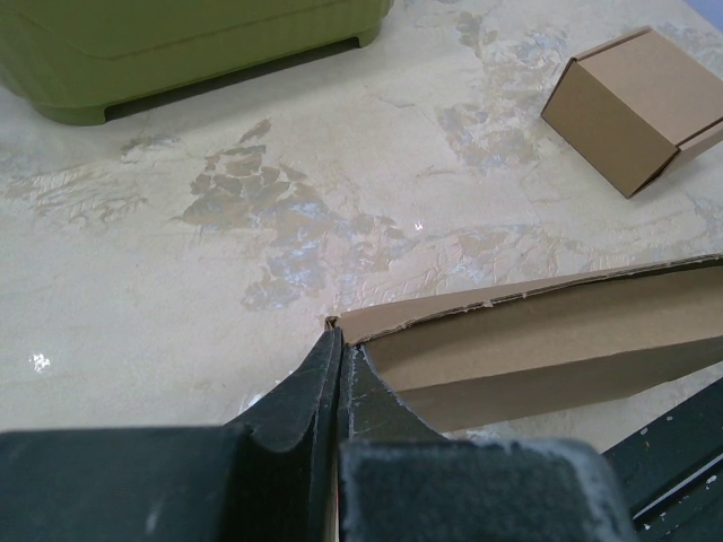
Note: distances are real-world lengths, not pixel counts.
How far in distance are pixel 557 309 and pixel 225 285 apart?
0.710ft

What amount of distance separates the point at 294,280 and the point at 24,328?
0.170 metres

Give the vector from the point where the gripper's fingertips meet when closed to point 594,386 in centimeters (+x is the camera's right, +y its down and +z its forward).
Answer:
(11.6, 2.9, 5.9)

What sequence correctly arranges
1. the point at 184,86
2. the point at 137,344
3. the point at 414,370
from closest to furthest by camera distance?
1. the point at 414,370
2. the point at 137,344
3. the point at 184,86

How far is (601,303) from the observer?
0.543 ft

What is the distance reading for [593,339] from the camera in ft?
0.523

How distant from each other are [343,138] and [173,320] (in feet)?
0.650

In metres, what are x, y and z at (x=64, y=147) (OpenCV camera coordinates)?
(-0.236, -0.099, 0.338)

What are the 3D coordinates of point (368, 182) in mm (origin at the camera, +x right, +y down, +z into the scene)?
(0, -74, 352)

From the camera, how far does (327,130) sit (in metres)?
0.372

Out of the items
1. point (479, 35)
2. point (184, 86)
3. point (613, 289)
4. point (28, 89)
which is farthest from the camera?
point (479, 35)

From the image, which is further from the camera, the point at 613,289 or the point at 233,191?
the point at 233,191

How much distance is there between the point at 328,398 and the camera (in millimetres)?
93

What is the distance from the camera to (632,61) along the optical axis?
0.360 m

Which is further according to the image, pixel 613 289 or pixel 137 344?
pixel 137 344

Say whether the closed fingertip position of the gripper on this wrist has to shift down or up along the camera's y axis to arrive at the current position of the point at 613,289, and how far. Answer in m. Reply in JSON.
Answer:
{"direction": "up", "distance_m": 0.019}

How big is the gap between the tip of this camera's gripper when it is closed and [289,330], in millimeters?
148

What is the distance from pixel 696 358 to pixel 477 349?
0.368ft

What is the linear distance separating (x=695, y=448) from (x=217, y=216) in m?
0.361

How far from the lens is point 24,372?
26.1cm

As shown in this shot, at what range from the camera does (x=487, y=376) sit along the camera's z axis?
15.1 cm

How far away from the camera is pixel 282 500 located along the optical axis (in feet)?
0.164

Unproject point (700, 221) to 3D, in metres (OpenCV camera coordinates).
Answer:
(0.281, -0.045, 0.368)

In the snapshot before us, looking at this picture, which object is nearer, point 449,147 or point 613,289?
point 613,289

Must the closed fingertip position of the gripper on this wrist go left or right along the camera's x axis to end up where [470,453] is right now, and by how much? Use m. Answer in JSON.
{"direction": "right", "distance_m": 0.016}

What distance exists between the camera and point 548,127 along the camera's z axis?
0.401 meters

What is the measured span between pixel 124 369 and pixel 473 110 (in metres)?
0.349
